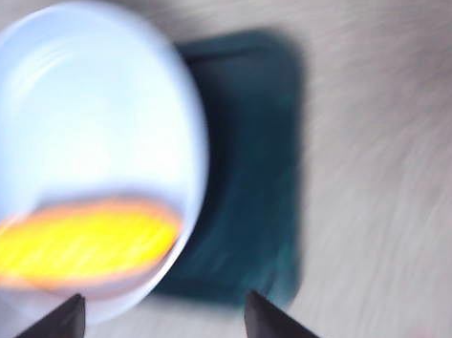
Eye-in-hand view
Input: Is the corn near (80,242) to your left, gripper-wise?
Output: Yes
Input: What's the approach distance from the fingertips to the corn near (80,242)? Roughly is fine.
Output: 0.12 meters
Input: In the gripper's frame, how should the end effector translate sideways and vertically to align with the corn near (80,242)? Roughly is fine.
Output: Left: 0.05 meters, down: 0.04 meters
